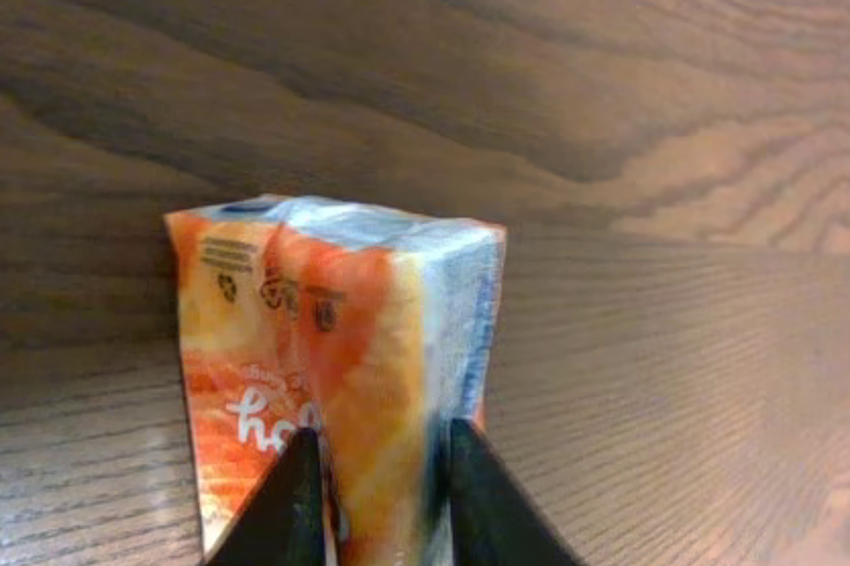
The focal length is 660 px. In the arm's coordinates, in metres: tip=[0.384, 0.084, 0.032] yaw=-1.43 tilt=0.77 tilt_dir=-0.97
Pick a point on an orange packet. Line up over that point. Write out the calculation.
Orange packet: pixel (333, 316)
Going straight down, the gripper lands at: (367, 481)
Error right in the image ≈ -0.010 m
Error up in the image ≈ 0.027 m
Image right, in the arm's axes = (cos(yaw), sin(yaw)) = (cos(-1.43), sin(-1.43)) = (0.140, -0.990)
Image up, in the arm's axes = (-sin(yaw), cos(yaw)) = (0.990, 0.140)
Move = error right * image right + error up * image up = -0.010 * (0.140, -0.990) + 0.027 * (0.990, 0.140) = (0.025, 0.014) m
Goal = tip + move = (0.384, 0.084) + (0.025, 0.014) = (0.409, 0.098) m
Length of the move = sqrt(0.025^2 + 0.014^2) = 0.029 m
Lined up before moving (within 0.02 m)? 0.029 >= 0.02, so no
